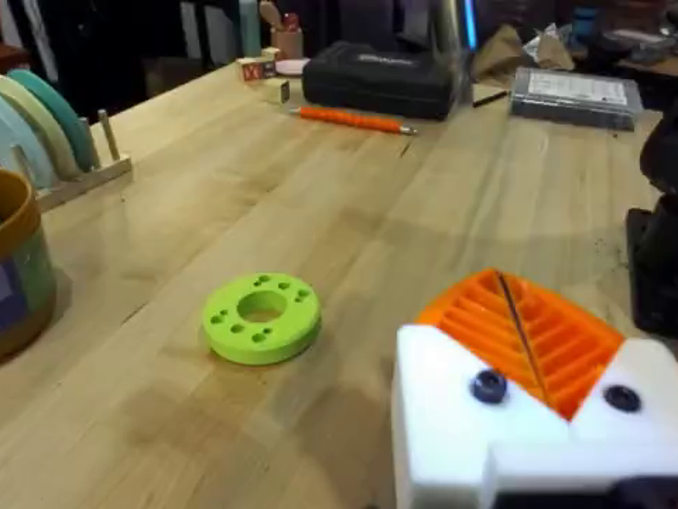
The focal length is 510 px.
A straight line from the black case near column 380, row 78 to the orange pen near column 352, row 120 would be 8.4 centimeters long.
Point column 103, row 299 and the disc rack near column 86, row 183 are 20.4 centimeters apart.
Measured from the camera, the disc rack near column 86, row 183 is 58.3 centimeters away.
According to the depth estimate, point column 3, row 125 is 51.0 centimeters from the camera.
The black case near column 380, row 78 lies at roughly 76.4 centimeters from the camera.
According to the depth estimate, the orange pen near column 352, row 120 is 74.2 centimeters from the camera.
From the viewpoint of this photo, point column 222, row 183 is 60.5 centimeters away.
